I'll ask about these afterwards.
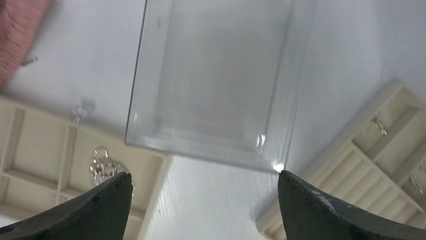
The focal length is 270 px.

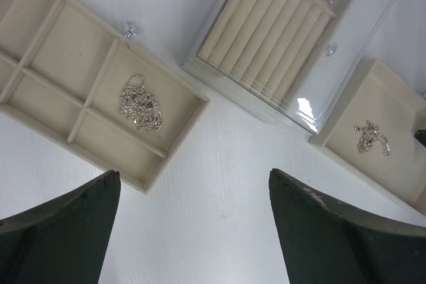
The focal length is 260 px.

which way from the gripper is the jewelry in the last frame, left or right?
left
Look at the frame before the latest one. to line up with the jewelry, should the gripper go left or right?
left
